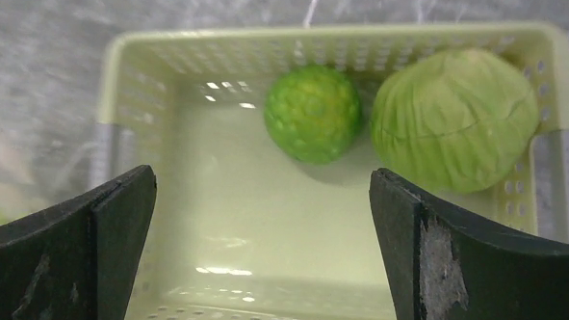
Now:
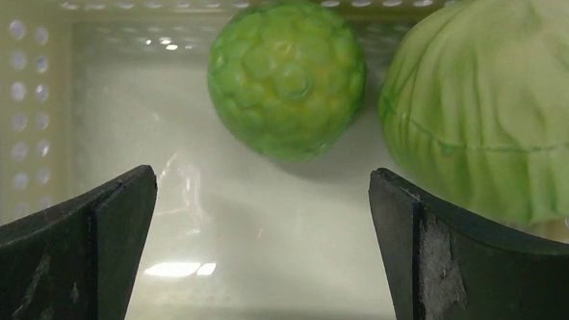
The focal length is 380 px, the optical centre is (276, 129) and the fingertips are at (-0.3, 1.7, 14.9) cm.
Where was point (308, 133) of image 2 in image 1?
[323, 138]
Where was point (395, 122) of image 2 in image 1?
[375, 132]
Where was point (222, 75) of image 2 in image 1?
[273, 106]
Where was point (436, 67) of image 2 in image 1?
[394, 98]
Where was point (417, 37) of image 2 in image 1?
[387, 84]
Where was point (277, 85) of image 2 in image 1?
[305, 109]
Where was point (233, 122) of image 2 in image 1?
[279, 135]
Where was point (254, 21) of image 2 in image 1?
[293, 76]
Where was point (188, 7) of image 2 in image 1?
[254, 71]
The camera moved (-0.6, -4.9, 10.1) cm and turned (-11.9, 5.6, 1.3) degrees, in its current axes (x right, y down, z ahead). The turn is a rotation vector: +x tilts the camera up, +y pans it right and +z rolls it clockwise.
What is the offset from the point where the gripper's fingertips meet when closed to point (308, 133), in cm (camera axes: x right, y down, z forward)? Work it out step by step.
In image 1: (323, 138)
Lens distortion: small
Corrected for the turn = (323, 138) rotated by (11.9, -5.6, -1.3) degrees = (285, 58)
Shift in y = 58 - 133 = -75 px
Pixels from centre = 58 - 129 = -71 px
Depth = (focal length * move down - pixels from centre * move ahead) / shift = (380 * (-4.9) - (-71) * 10.1) / (-75) = (-1862 - (-717.1)) / (-75) = -1144.9 / (-75) = 15.3 cm
Right of the camera = (x - centre x) * depth / focal length = (308 - 276) * 15.3 / 380 = 1.3 cm
Down from the camera = (y - centre y) * depth / focal length = (133 - 129) * 15.3 / 380 = 0.2 cm
From the fingertips = (right, down, depth) - fingertips = (1.3, 0.2, 15.3) - (-0.3, 1.7, 14.9) = (1.6, -1.5, 0.4) cm
Would closing now pinch that exact spot? maybe
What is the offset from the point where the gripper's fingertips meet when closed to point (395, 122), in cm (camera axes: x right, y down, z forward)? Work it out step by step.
In image 1: (375, 132)
Lens distortion: small
Corrected for the turn = (375, 132) rotated by (11.9, -5.6, -1.3) degrees = (337, 51)
Shift in y = 51 - 122 = -71 px
Pixels from centre = 51 - 129 = -78 px
Depth = (focal length * move down - pixels from centre * move ahead) / shift = (380 * (-4.9) - (-78) * 10.1) / (-71) = (-1862 - (-787.8)) / (-71) = -1074.2 / (-71) = 15.1 cm
Right of the camera = (x - centre x) * depth / focal length = (395 - 276) * 15.1 / 380 = 4.7 cm
Down from the camera = (y - centre y) * depth / focal length = (122 - 129) * 15.1 / 380 = -0.3 cm
From the fingertips = (right, down, depth) - fingertips = (4.7, -0.3, 15.1) - (-0.3, 1.7, 14.9) = (5.0, -2.0, 0.2) cm
Would closing now pinch that exact spot? no
